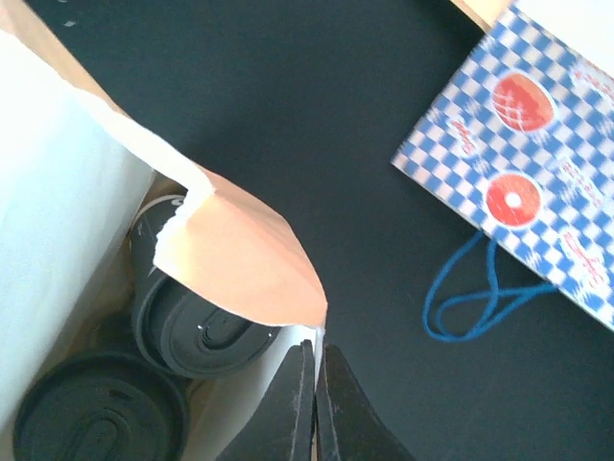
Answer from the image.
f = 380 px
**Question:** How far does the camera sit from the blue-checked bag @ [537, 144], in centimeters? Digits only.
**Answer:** 30.7

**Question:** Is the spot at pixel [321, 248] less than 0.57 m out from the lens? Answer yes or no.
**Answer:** yes

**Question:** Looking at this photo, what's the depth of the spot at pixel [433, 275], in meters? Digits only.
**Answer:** 0.336

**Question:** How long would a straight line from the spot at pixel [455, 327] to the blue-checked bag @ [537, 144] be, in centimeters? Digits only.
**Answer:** 17.1

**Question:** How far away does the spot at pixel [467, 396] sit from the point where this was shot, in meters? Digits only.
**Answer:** 0.338

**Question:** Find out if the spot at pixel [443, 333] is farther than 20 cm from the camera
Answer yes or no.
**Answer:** yes

